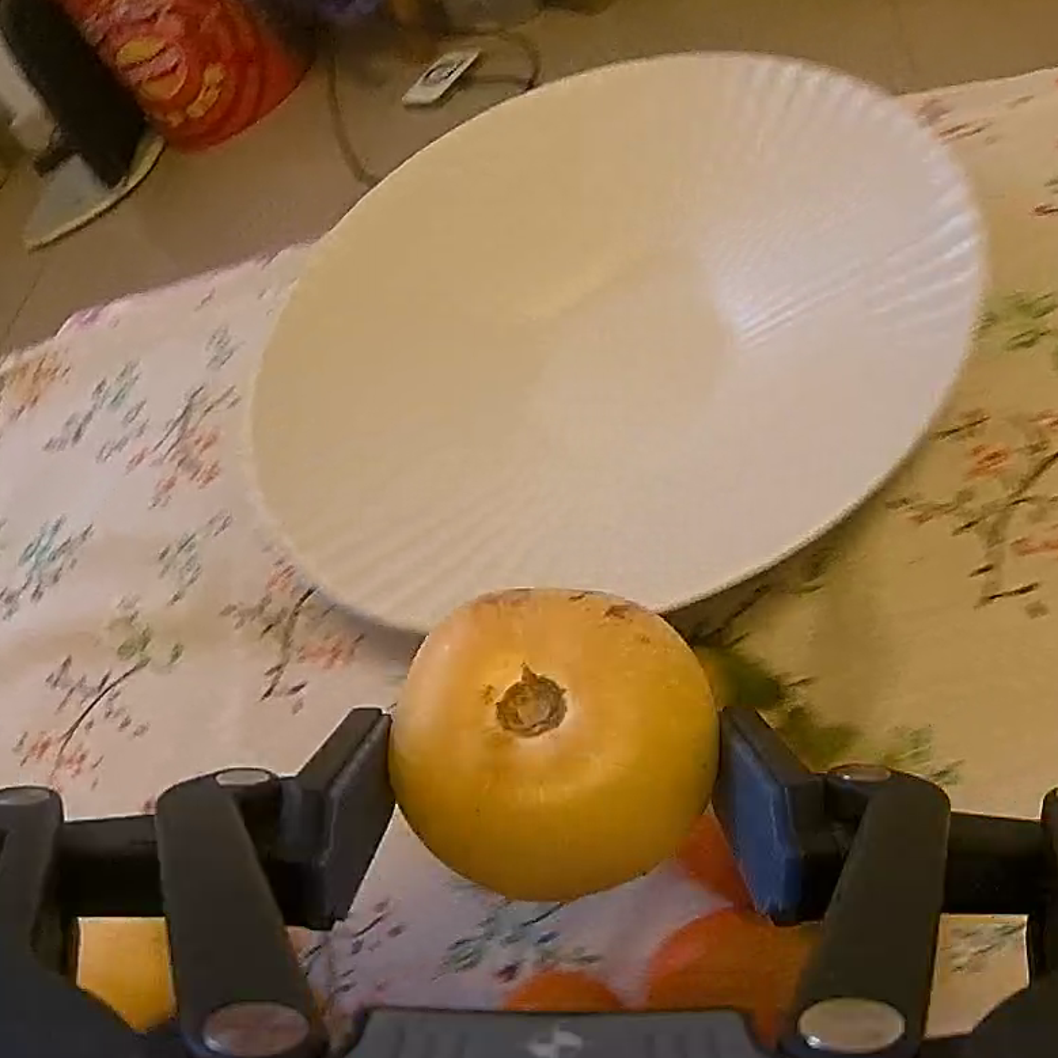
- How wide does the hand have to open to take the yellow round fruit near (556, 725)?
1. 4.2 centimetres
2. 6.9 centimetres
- 1. 4.2 centimetres
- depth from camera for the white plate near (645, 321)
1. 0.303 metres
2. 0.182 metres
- 1. 0.303 metres
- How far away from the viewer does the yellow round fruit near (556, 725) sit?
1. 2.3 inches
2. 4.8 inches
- 2. 4.8 inches
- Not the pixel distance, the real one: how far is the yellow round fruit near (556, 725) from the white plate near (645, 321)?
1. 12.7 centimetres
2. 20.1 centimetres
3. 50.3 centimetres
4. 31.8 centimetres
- 2. 20.1 centimetres
